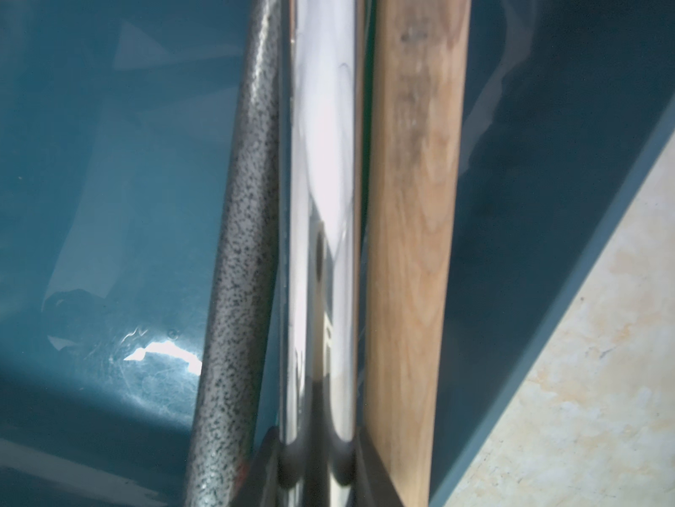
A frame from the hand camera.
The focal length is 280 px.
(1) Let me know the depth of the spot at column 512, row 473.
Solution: approximately 0.209 metres
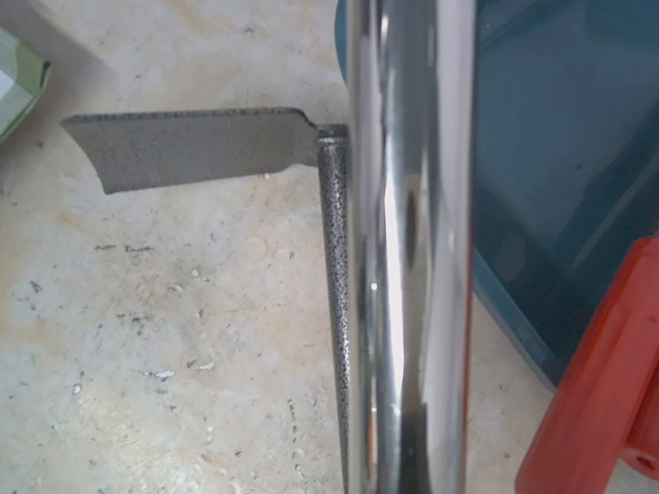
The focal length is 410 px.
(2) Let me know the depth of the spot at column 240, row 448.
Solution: approximately 0.223 metres
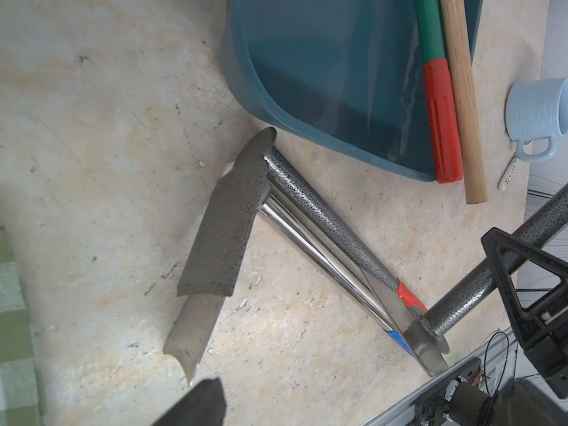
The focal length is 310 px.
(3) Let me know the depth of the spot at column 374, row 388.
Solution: approximately 0.387 metres
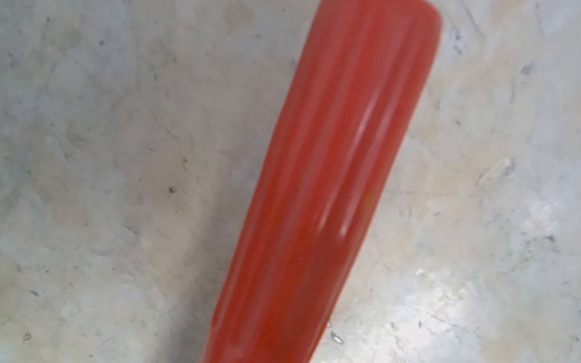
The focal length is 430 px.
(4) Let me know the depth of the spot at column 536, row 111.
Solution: approximately 0.139 metres
